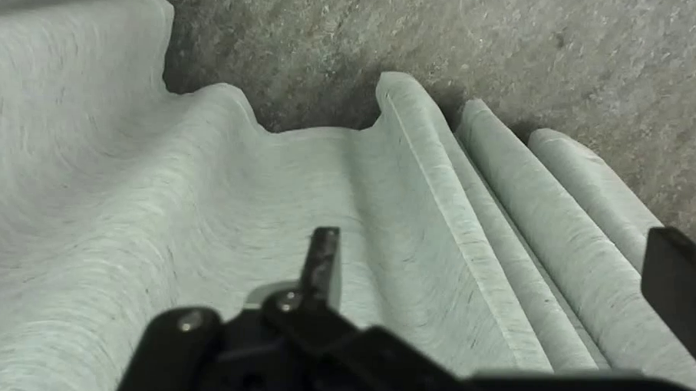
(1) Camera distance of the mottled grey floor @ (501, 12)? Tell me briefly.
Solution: Estimated at 4.5 feet.
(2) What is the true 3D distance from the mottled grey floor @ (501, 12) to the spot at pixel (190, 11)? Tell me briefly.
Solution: Looks like 2.5 feet.
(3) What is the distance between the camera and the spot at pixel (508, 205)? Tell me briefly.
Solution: About 3.6 feet.
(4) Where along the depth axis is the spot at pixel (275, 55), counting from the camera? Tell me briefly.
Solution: Estimated at 4.6 feet.
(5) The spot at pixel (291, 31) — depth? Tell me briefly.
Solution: The camera is 4.6 feet from the spot at pixel (291, 31).
